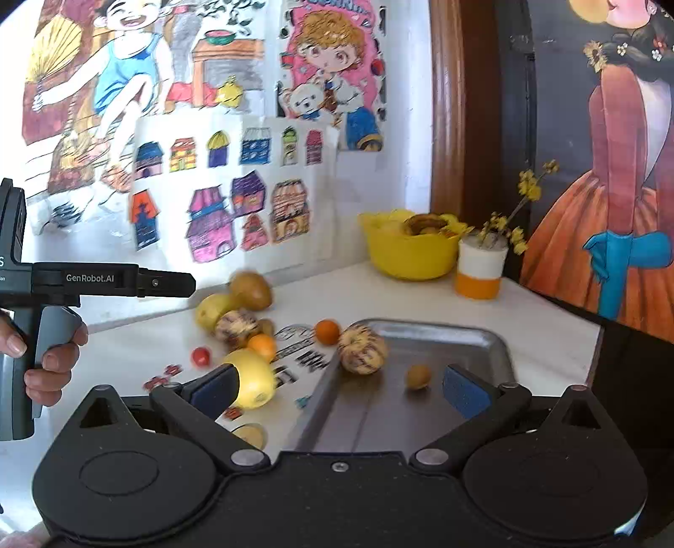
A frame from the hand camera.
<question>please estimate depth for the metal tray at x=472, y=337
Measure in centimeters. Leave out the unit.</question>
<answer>36.1</answer>
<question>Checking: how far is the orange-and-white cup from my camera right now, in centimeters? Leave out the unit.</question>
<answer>44.3</answer>
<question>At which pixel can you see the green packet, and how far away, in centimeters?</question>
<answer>no green packet in view</answer>
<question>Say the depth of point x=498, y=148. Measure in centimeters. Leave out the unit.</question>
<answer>63.9</answer>
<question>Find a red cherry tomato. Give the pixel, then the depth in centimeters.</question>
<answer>x=201, y=356, 31.5 cm</answer>
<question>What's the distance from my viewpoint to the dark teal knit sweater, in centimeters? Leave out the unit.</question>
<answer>not in the image</answer>
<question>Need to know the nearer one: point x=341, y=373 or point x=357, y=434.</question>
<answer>point x=357, y=434</answer>
